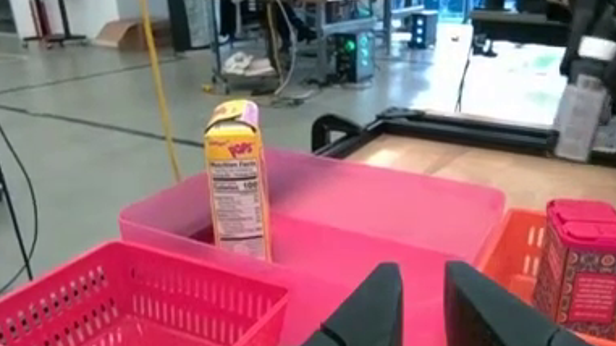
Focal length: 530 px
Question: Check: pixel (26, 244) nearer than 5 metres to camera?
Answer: yes

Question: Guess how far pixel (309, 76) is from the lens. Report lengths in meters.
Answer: about 4.94 metres

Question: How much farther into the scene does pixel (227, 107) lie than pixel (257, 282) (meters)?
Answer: about 0.10 metres

